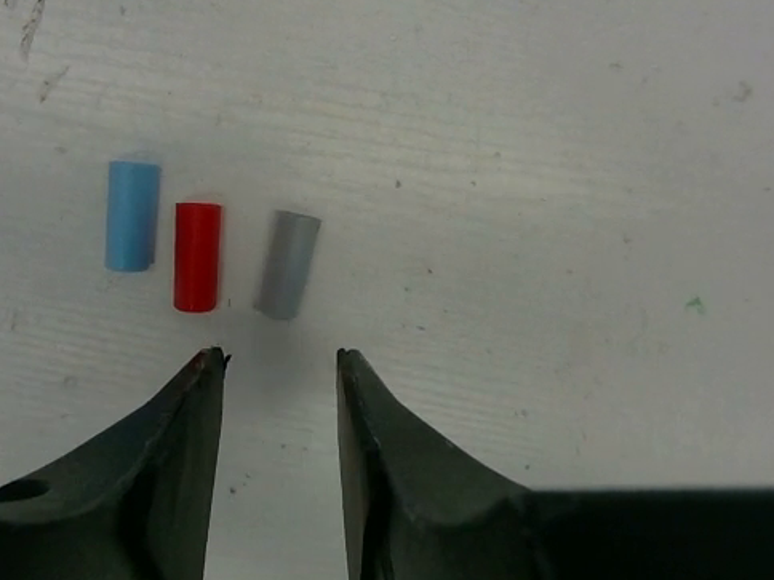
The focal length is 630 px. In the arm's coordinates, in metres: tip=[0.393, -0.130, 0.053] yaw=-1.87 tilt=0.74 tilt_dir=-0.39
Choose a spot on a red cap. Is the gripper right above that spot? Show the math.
Red cap: at (197, 221)
Spot straight below the gripper: (282, 327)
Offset right in the image ≈ -0.023 m
Offset up in the image ≈ 0.032 m
Image right, in the arm's axes = (cos(yaw), sin(yaw)) = (cos(-1.87), sin(-1.87)) = (-0.295, -0.956)
Image up, in the arm's axes = (-sin(yaw), cos(yaw)) = (0.956, -0.295)
Move = offset right * image right + offset up * image up = -0.023 * (-0.295, -0.956) + 0.032 * (0.956, -0.295) = (0.037, 0.013) m
Target = tip + move = (0.393, -0.130) + (0.037, 0.013) = (0.430, -0.117) m
Length of the move = sqrt(0.037^2 + 0.013^2) = 0.039 m
Lined up (within 0.02 m)? 0.039 >= 0.02, so no
